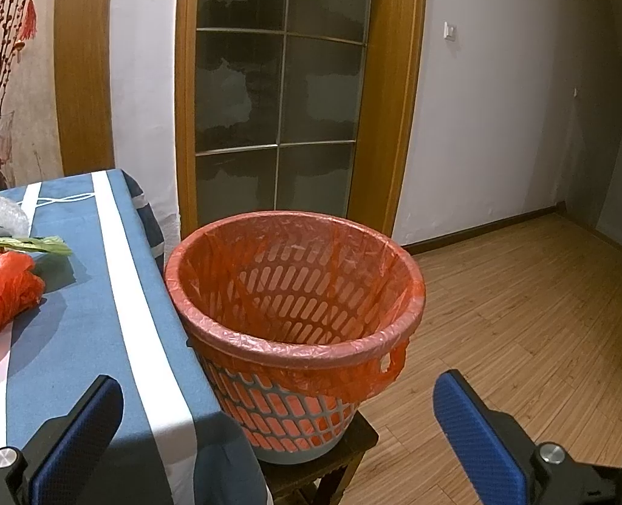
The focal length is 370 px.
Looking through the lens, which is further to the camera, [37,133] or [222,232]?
[37,133]

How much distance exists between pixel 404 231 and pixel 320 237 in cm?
148.5

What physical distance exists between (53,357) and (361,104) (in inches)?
68.73

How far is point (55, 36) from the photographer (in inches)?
27.81

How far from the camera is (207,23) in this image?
1.182 metres

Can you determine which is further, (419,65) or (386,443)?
(419,65)

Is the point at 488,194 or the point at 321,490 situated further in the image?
the point at 488,194

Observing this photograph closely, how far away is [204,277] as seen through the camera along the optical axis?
44.2 centimetres

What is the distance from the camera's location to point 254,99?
4.731 ft

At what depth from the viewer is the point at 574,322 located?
5.348ft

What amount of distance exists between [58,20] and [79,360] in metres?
0.975

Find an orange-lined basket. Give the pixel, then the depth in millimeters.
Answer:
[295,300], 564 millimeters

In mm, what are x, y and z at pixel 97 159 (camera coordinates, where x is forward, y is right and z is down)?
(942, -614, -280)

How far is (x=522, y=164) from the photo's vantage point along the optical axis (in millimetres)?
2372

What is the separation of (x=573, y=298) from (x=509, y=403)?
112.1cm

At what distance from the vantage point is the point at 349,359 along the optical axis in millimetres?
296

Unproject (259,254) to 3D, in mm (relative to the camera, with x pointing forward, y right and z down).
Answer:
(518, -72, 3)

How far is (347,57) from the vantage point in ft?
5.175
